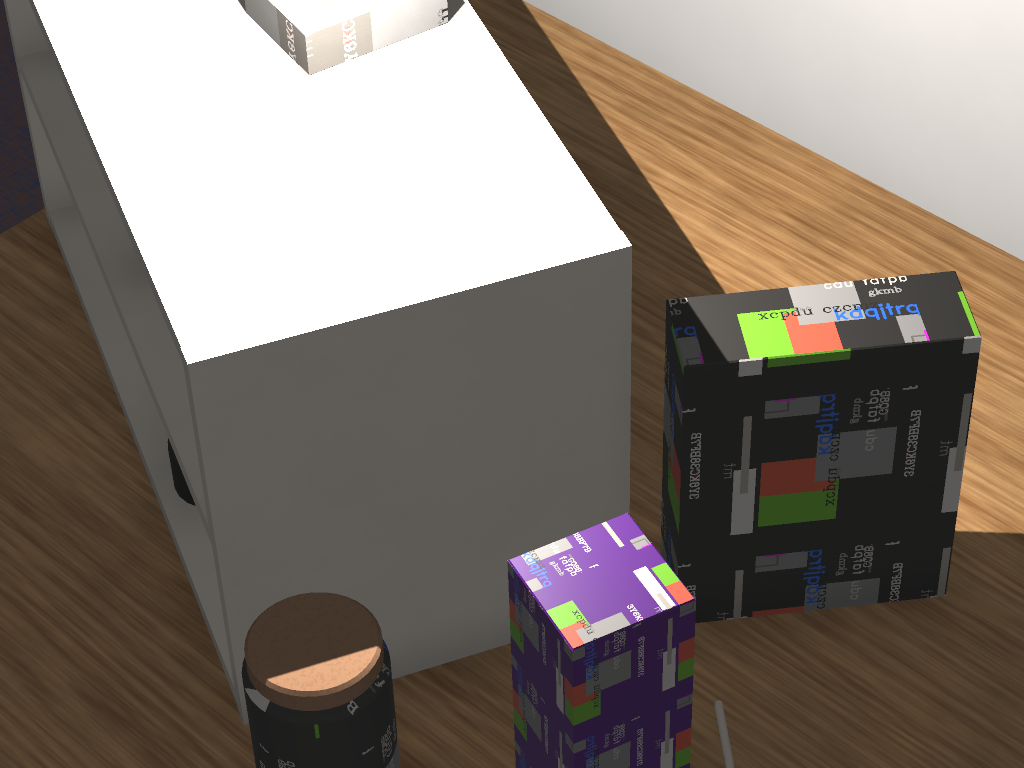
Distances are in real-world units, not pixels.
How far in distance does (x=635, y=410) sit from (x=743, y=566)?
0.195m

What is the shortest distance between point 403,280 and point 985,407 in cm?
48.8

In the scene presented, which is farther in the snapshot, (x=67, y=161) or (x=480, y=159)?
(x=67, y=161)

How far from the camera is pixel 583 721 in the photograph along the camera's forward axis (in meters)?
1.206

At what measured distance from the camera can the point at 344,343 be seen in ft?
4.061

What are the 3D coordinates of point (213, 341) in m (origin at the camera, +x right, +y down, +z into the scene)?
(-0.149, -0.021, 1.221)

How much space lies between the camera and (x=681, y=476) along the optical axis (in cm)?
135.9

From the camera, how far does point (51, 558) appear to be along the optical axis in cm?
149.8

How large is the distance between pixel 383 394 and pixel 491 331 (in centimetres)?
6.5

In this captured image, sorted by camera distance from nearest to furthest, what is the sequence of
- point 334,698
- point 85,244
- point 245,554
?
1. point 334,698
2. point 245,554
3. point 85,244

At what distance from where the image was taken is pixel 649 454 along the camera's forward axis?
1551 mm

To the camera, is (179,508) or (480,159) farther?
(179,508)

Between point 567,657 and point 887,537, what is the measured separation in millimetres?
307

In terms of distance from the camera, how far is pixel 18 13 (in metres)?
1.617

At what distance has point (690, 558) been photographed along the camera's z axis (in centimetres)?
140.5

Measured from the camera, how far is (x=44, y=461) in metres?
1.560

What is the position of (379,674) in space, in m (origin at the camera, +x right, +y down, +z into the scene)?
(-0.068, 0.149, 1.252)
